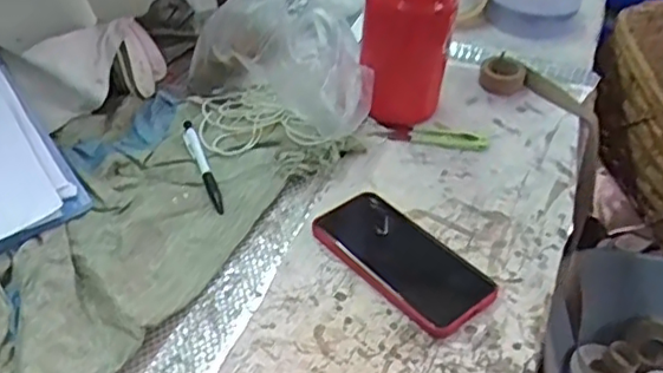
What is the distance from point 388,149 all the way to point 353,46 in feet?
0.431

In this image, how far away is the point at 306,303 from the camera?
591mm

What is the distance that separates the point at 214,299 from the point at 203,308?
0.48 inches

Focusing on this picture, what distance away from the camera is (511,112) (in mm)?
821

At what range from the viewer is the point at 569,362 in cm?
96.8

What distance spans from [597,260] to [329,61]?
17.97 inches

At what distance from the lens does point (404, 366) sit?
0.542 metres

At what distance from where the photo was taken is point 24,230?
0.620m

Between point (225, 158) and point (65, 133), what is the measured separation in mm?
172

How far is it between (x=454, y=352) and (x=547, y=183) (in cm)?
23.8

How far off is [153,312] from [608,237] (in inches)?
34.97

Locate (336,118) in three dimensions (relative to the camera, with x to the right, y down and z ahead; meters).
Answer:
(0.005, -0.068, 0.717)

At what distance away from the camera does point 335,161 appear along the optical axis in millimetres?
722

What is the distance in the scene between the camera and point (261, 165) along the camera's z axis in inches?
27.88

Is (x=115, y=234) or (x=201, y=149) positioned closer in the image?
(x=115, y=234)

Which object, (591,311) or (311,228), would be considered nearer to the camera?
(311,228)

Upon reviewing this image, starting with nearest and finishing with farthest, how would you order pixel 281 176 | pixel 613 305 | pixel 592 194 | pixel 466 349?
pixel 466 349
pixel 281 176
pixel 613 305
pixel 592 194

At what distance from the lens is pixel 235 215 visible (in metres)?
0.655

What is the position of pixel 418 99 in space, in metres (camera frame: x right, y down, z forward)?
(0.099, -0.098, 0.812)

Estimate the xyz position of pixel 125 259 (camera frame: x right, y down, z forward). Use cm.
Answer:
(-17.5, 6.2, 60.9)

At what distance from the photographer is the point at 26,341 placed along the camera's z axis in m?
0.520

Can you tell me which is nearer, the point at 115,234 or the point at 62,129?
the point at 115,234

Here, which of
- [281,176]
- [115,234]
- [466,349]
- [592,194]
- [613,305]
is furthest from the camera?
[592,194]
